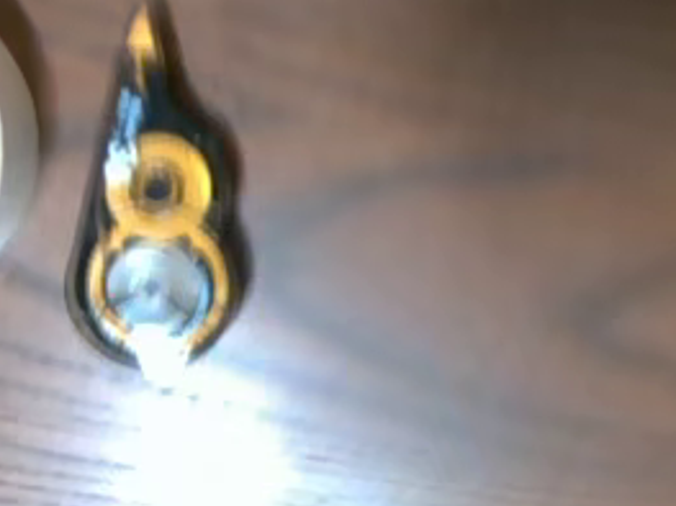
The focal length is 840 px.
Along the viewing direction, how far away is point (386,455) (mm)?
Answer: 252 millimeters
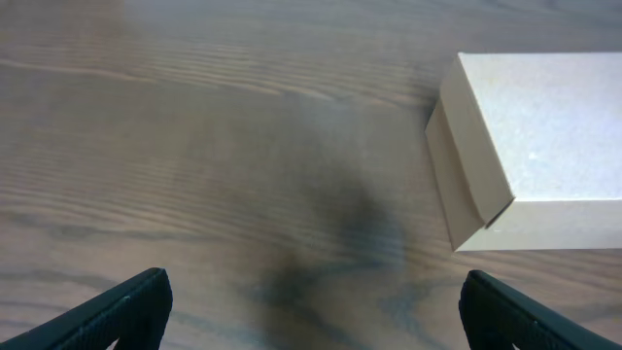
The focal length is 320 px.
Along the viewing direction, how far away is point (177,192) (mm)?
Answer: 302 millimeters
